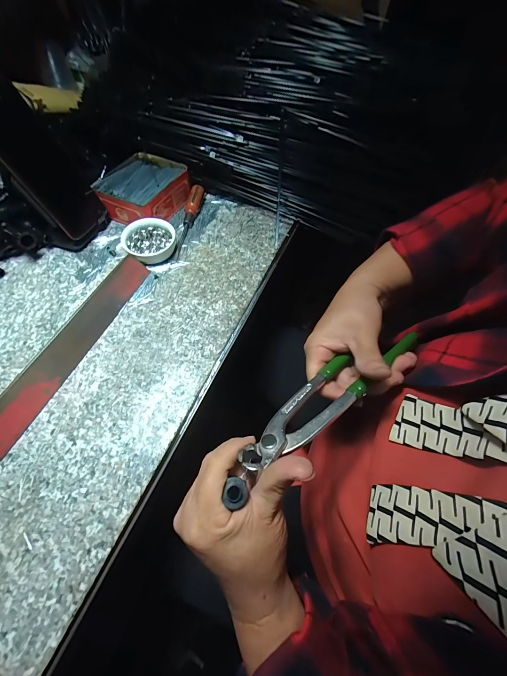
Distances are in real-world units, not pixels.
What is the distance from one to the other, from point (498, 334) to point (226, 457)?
21.0 centimetres

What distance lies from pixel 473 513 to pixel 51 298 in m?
0.47

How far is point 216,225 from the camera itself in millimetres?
454

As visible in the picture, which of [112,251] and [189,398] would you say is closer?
[189,398]

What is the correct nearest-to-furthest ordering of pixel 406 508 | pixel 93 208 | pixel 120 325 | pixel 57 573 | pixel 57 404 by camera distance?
1. pixel 406 508
2. pixel 57 573
3. pixel 57 404
4. pixel 120 325
5. pixel 93 208

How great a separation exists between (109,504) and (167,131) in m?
0.49

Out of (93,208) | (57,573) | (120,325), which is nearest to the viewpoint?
(57,573)

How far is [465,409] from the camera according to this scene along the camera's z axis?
19.3 cm

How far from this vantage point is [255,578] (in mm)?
176

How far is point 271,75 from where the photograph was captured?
1.374ft

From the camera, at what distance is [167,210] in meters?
0.45

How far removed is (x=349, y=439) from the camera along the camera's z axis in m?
0.31

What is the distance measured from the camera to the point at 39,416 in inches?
11.39

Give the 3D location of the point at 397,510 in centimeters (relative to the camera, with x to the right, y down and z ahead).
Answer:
(10.0, 12.0, 19.7)

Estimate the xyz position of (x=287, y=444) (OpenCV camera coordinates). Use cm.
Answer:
(2.4, 7.7, 20.6)

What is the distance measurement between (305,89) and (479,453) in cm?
49.7

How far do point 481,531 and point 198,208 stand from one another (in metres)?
0.48

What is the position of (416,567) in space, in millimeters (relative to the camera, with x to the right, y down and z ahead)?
(99, 139, 172)

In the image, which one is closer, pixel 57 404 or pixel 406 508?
pixel 406 508

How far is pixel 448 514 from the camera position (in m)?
0.17

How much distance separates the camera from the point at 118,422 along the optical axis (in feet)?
0.95

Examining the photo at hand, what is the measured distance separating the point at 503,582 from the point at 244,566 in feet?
0.44

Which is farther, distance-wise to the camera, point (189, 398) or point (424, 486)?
point (189, 398)
